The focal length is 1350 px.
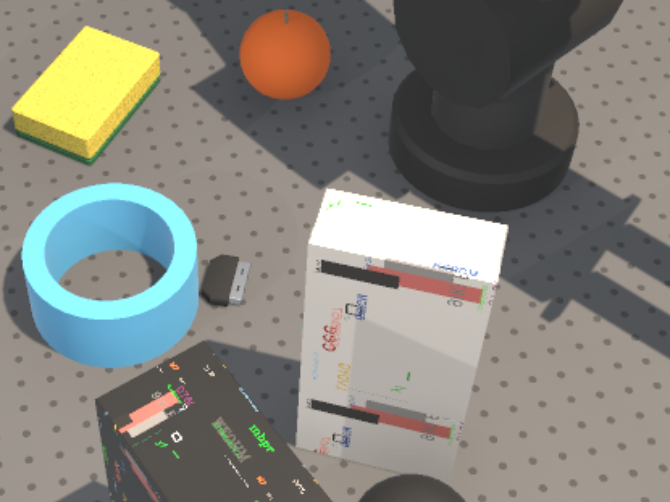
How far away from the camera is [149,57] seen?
908mm

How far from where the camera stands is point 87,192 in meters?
0.80

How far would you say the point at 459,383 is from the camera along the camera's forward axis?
0.67 meters

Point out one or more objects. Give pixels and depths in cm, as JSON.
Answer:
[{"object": "sponge", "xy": [86, 96], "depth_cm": 88.2}]

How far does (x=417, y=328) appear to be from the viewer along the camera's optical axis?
64.4 cm

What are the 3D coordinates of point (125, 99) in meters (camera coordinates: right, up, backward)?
(-0.139, 0.101, -0.888)

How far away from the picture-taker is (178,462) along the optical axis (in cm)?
54.1

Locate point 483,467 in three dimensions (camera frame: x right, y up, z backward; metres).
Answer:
(0.081, -0.119, -0.755)

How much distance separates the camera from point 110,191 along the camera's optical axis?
31.63 inches

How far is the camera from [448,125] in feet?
2.82

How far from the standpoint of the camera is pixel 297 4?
0.99 metres
